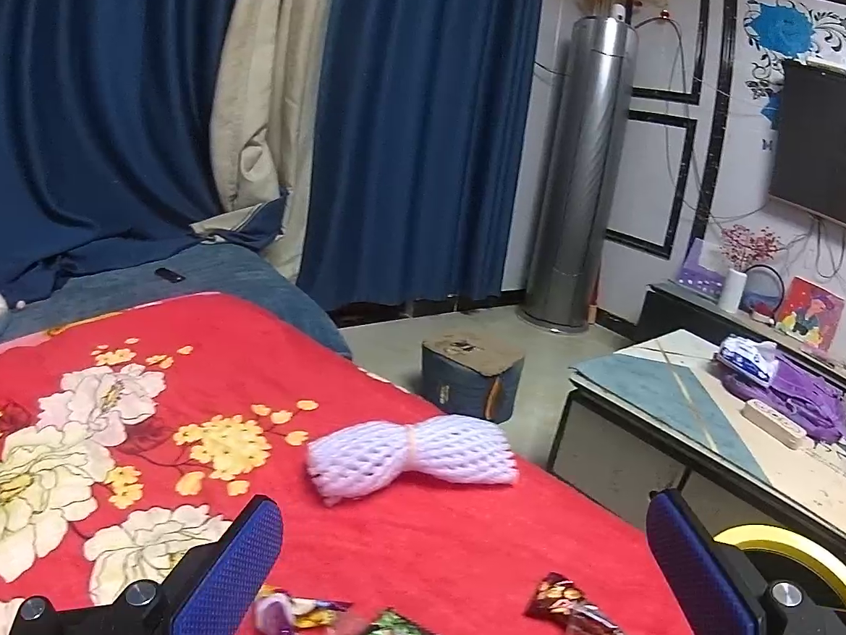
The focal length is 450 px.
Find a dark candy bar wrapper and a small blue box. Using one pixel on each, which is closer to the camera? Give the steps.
Dark candy bar wrapper: pixel (588, 623), depth ~ 20.8 cm
Small blue box: pixel (471, 372), depth ~ 132.8 cm
Compare the depths: 20.8 < 132.8
Closer to the camera: dark candy bar wrapper
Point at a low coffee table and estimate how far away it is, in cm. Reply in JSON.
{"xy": [786, 455], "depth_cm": 72.0}
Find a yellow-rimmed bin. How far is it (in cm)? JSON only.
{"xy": [786, 565], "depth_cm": 38.4}
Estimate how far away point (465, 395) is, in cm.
137.2
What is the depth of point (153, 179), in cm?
116.7
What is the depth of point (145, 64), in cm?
93.1
